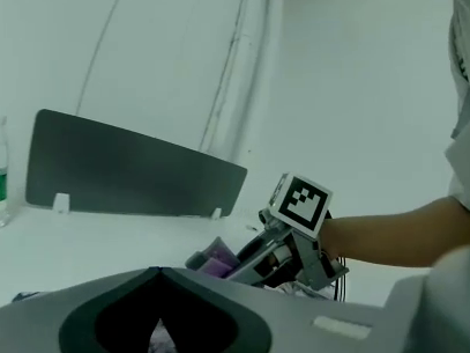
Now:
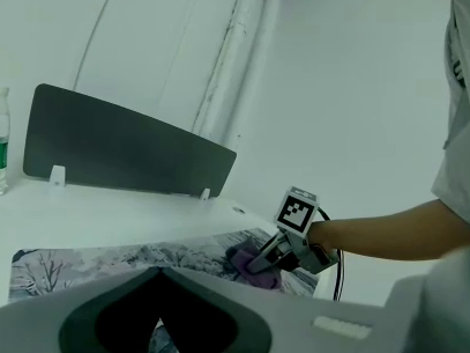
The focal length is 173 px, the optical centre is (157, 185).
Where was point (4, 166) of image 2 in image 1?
[3, 197]
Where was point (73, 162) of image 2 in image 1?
[77, 189]
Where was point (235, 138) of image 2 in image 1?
[245, 154]
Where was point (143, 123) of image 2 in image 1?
[149, 145]
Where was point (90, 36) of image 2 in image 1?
[92, 57]
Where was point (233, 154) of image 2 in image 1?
[244, 170]
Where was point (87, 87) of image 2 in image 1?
[89, 111]
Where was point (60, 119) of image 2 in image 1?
[63, 146]
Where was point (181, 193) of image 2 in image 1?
[191, 215]
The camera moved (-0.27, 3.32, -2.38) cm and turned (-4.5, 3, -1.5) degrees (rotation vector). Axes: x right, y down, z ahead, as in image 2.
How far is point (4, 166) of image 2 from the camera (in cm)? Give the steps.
Match in image 1: (3, 197)
Lens distortion: too large to triangulate
Depth by eye ≈ 29.2 cm
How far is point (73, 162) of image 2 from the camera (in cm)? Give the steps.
Match in image 1: (77, 189)
Lens distortion: too large to triangulate
Depth by eye ≈ 45.0 cm
